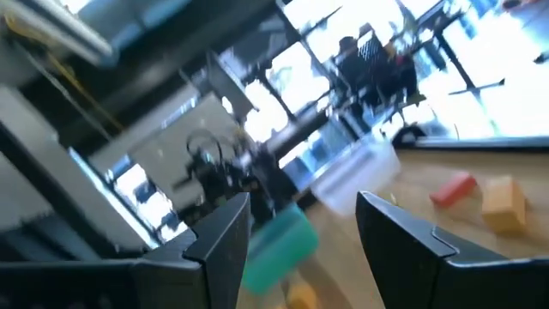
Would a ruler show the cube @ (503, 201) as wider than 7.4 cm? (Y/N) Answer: N
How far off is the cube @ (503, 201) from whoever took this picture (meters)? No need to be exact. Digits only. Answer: 0.31
